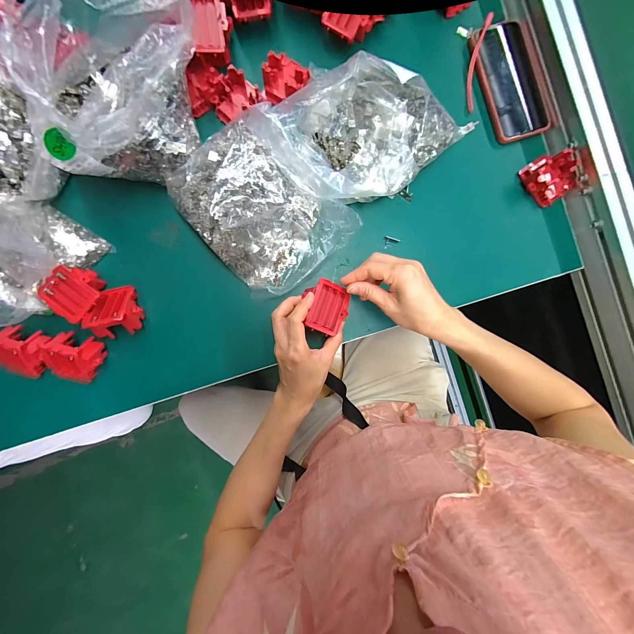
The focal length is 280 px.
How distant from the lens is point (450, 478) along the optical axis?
0.846 feet

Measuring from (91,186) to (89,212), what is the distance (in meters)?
0.036

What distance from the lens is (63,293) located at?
358 millimetres

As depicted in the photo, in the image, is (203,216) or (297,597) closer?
(297,597)

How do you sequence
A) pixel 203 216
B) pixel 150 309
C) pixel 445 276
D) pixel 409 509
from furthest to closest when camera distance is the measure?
pixel 445 276 > pixel 150 309 > pixel 203 216 > pixel 409 509

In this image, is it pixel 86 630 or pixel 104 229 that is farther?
pixel 86 630

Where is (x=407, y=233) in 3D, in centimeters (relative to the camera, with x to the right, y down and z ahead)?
(14.3, -13.2, 44.4)

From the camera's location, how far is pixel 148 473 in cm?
114.5

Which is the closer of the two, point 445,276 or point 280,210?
point 280,210

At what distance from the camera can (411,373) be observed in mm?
513

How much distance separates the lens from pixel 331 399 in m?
0.548

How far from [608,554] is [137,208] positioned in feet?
1.866

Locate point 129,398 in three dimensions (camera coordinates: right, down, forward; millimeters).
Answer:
(-258, 113, 387)

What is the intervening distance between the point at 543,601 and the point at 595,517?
0.086m

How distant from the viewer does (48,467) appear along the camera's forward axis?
1059 millimetres

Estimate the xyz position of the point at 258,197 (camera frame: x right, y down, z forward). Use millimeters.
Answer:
(-77, -158, 370)

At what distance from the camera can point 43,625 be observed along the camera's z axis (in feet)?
3.690

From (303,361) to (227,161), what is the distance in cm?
26.7

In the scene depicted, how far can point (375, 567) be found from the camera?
0.204 m

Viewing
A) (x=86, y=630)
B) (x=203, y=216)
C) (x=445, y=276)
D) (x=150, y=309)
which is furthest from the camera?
(x=86, y=630)

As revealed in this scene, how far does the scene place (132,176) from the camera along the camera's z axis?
0.357 m

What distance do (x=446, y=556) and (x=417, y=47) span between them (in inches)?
24.17

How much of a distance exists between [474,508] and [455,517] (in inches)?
0.87
